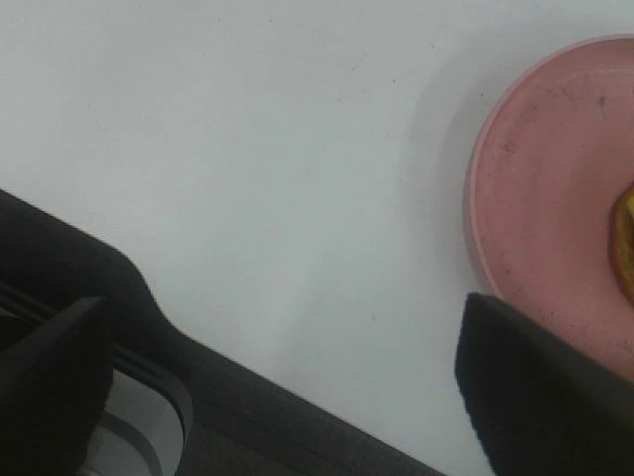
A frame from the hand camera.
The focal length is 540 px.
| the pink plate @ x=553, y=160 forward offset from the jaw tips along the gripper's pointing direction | 8.1 inches |
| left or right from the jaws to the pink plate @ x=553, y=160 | right |
